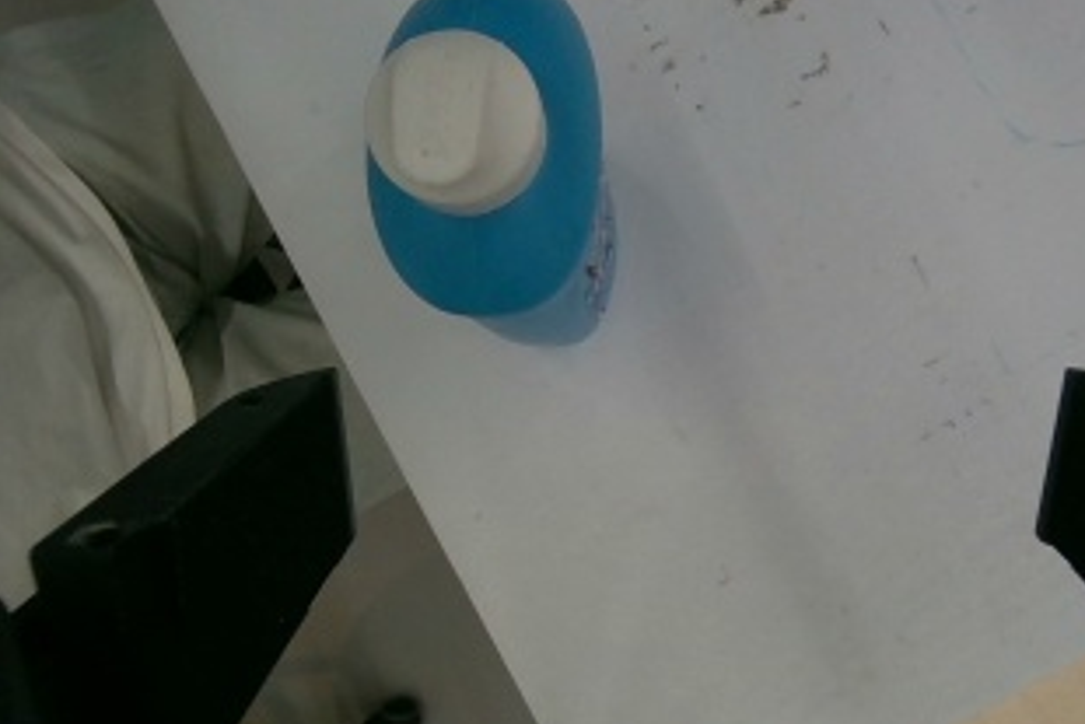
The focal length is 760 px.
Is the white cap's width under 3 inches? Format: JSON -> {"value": true}
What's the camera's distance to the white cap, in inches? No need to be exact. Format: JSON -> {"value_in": 5}
